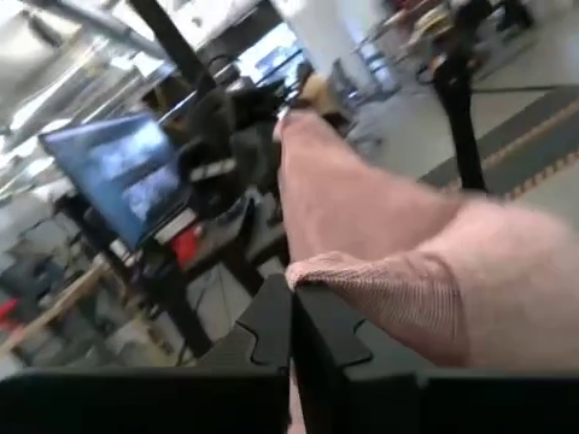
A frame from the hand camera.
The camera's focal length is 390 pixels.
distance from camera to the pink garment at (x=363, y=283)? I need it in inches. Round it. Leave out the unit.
4
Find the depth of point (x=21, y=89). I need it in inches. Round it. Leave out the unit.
150
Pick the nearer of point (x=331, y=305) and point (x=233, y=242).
point (x=331, y=305)
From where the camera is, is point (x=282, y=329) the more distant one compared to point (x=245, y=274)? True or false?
false
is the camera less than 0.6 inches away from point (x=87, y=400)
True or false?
false
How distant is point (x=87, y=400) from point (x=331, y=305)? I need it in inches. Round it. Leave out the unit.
2
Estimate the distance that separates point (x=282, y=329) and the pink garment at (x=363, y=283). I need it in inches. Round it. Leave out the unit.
2
